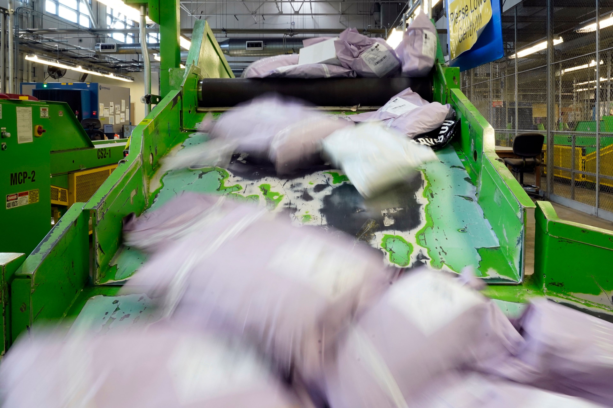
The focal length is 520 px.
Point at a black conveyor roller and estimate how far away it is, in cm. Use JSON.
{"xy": [312, 90], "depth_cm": 229.3}
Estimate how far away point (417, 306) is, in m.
1.197
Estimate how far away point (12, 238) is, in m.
2.407
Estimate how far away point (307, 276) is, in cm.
124.1
